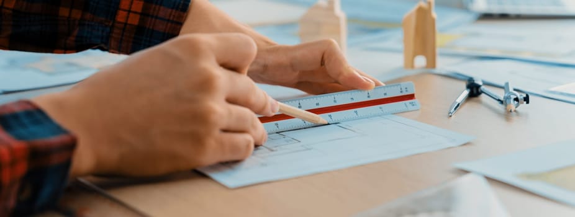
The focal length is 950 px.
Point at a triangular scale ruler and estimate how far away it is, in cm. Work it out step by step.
Location: (347, 106)
Edge pixels: (260, 120), (414, 94)
Span in the image = √((414 - 260)² + (120 - 94)²) = 156 px
Actual span ≈ 11.2 cm
Distance from the camera = focal length · actual span / span in the image = 950 · 11.2 / 156 = 68.2 cm
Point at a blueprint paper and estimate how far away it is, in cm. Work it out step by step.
Location: (335, 149)
Edge pixels: (200, 171), (470, 137)
Span in the image = √((470 - 200)² + (171 - 137)²) = 272 px
Actual span ≈ 17.1 cm
Distance from the camera = focal length · actual span / span in the image = 950 · 17.1 / 272 = 59.7 cm
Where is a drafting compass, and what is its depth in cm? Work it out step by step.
Location: (479, 89)
Edge pixels: (459, 94), (528, 97)
Span in the image = √((528 - 459)² + (97 - 94)²) = 69 px
Actual span ≈ 5.0 cm
Distance from the camera = focal length · actual span / span in the image = 950 · 5.0 / 69 = 68.8 cm
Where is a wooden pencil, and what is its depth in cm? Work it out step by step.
Location: (301, 114)
Edge pixels: (279, 106), (327, 123)
Span in the image = √((327 - 279)² + (123 - 106)²) = 51 px
Actual span ≈ 3.3 cm
Distance from the camera = focal length · actual span / span in the image = 950 · 3.3 / 51 = 61.5 cm
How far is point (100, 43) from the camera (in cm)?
74.3
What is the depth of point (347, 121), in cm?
65.8
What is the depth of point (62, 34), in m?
0.749
